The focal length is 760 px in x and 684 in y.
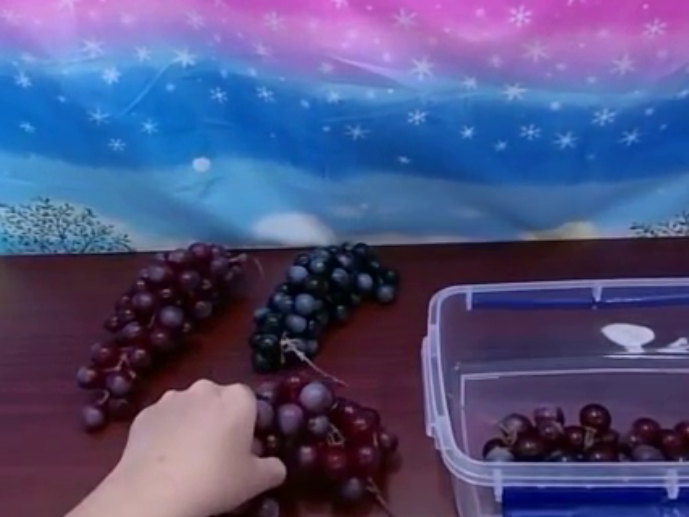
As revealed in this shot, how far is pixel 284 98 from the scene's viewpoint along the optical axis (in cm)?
61.5

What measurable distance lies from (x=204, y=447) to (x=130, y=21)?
378 millimetres

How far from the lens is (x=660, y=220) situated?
73.3 centimetres

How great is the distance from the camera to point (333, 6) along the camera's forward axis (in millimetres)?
538

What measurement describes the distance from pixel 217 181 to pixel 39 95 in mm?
176

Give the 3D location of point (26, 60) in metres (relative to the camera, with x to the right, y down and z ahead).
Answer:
(-0.254, -0.175, 0.584)

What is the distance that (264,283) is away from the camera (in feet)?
2.394

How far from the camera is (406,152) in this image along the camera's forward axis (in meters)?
0.640

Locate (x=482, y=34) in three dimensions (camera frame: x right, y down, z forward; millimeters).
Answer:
(103, -185, 544)

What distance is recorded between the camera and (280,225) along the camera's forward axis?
0.741m

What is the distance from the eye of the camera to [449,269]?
0.737 m

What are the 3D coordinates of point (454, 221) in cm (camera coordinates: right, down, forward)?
(10.5, -4.0, 72.7)

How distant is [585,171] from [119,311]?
418 millimetres

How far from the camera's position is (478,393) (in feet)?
2.075

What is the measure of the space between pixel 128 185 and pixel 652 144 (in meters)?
0.464

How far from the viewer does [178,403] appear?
46.3cm
